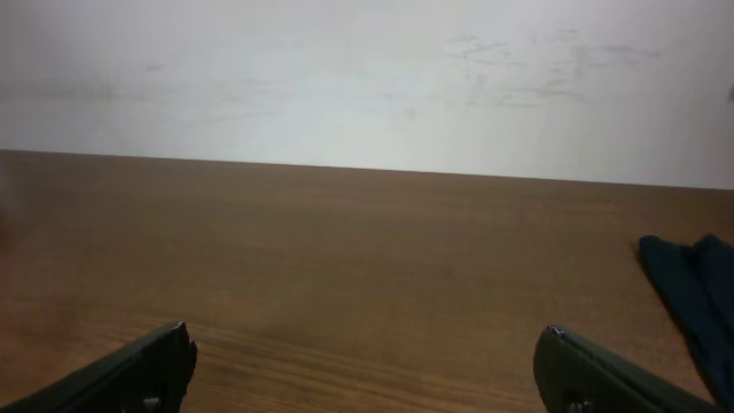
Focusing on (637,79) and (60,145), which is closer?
(637,79)

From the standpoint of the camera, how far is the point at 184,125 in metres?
0.68

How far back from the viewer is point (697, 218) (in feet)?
1.54

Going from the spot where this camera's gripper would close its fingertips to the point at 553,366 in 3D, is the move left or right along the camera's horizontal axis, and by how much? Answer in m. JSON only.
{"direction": "right", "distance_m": 0.045}

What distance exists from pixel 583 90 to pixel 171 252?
587 millimetres

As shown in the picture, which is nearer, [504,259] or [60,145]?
[504,259]

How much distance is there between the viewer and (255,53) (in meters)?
0.59

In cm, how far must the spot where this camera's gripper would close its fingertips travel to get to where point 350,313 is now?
26.1

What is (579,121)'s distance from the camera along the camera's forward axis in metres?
0.54

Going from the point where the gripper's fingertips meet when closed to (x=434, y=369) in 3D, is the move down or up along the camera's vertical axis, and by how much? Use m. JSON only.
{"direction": "down", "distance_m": 0.094}

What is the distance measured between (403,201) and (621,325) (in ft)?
0.97

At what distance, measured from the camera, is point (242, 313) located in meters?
0.35

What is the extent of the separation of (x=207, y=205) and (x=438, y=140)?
36.9 cm

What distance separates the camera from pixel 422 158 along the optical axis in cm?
61.4

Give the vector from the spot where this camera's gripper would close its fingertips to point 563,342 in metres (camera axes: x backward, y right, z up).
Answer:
(0.012, 0.045, 0.004)

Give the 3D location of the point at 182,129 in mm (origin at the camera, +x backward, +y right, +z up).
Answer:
(-688, -335, 142)

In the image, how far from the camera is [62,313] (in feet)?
1.18

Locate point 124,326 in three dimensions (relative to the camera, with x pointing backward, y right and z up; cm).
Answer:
(-34.2, -22.2, -11.2)

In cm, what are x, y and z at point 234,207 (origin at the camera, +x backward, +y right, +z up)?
(-54.2, -18.8, -0.2)

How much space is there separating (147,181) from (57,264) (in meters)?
0.23

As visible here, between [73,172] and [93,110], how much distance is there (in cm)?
12.5

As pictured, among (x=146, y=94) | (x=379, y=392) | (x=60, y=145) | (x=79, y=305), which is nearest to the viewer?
(x=379, y=392)

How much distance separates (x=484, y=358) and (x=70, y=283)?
429mm

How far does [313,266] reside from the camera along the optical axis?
413 millimetres

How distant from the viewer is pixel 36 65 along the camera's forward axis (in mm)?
696

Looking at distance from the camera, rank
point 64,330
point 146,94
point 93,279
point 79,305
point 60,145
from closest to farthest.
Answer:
point 64,330 → point 79,305 → point 93,279 → point 146,94 → point 60,145

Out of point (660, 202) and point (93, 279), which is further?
point (660, 202)
